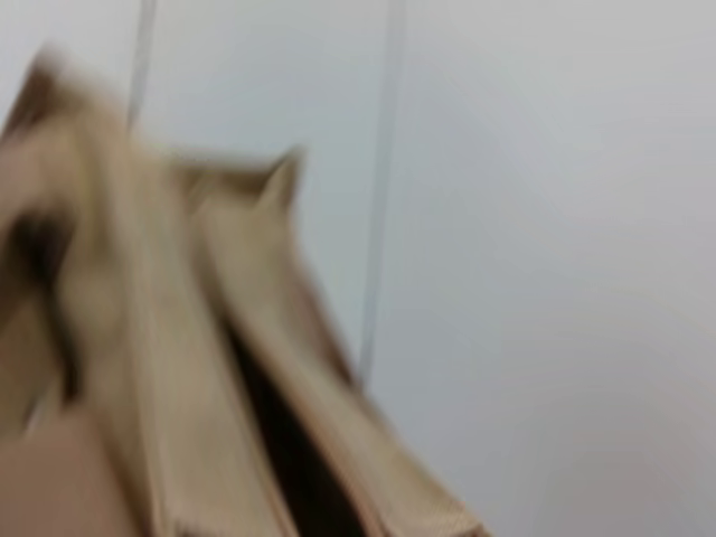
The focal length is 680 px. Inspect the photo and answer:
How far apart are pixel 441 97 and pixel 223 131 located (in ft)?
0.791

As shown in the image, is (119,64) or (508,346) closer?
(508,346)

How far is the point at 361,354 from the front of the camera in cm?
62.9

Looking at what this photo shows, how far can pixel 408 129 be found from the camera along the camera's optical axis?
609 millimetres

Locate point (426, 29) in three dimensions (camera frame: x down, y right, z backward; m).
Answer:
(-0.214, 0.054, -0.606)

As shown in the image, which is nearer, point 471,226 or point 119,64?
point 471,226

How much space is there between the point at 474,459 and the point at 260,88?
412mm

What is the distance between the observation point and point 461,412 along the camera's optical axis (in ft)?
1.941

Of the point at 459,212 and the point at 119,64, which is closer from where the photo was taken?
the point at 459,212

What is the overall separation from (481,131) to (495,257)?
108 millimetres

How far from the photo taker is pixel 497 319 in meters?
0.567

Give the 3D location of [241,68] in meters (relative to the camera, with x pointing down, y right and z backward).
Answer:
(-0.206, -0.128, -0.698)

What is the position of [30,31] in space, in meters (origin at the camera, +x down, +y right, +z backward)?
(-0.259, -0.364, -0.744)

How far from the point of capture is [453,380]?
0.592 metres

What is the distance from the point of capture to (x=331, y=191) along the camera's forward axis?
64.3 cm

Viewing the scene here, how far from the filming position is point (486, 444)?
1.918ft

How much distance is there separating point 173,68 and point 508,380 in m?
0.488

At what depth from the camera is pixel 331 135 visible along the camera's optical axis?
64.5cm

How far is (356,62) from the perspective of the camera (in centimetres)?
63.8

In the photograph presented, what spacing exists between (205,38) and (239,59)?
5.7cm

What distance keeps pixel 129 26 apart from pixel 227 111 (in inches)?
8.47
